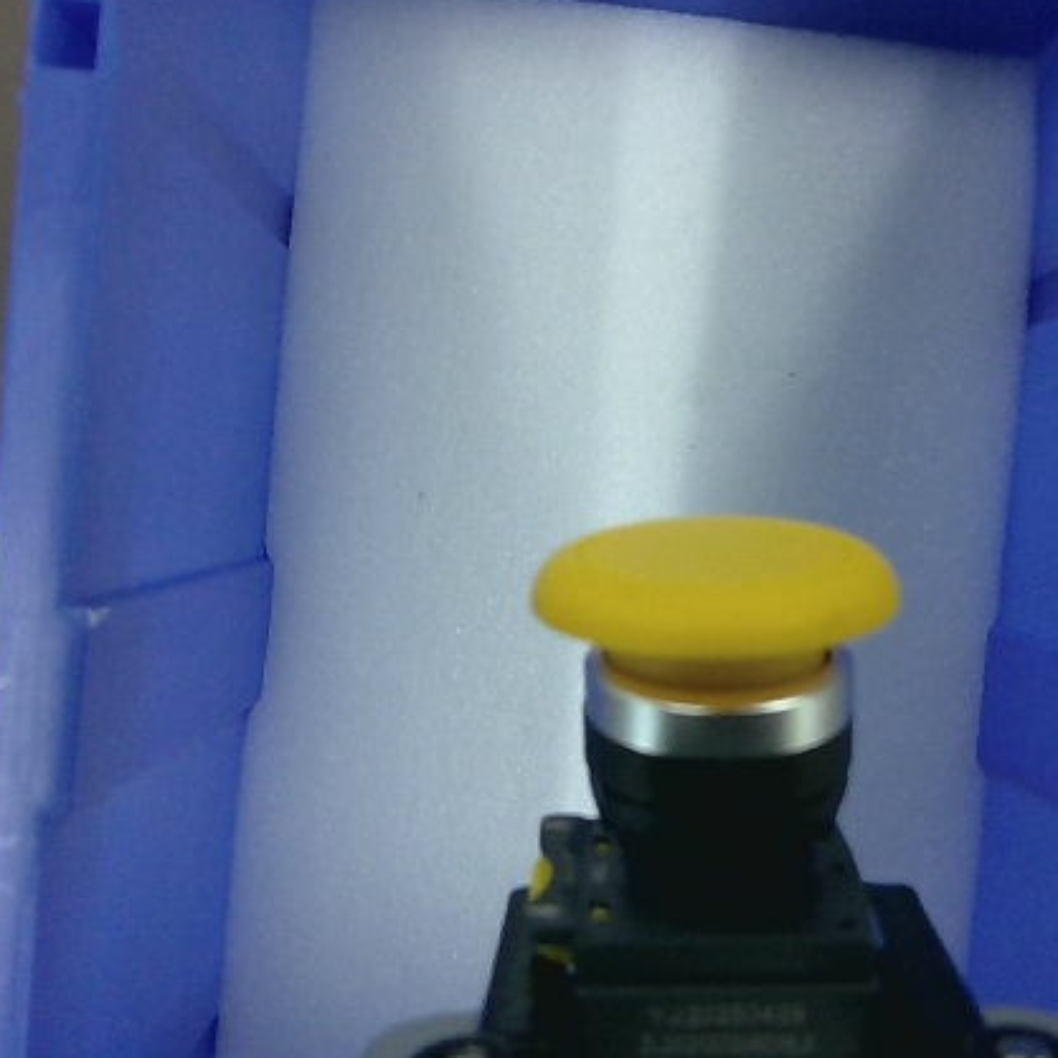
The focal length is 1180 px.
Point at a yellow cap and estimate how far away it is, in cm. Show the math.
Pixel: (706, 602)
Edges: (539, 612), (899, 591)
Apparent size = √((899 − 539)² + (612 − 591)²) = 361 px
Actual size ≈ 4.3 cm
Depth = focal length × actual size ÷ apparent size = 1180 × 4.3 ÷ 361 = 14.1 cm
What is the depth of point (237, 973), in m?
0.277
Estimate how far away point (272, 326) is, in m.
0.266
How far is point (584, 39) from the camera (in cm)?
28.2
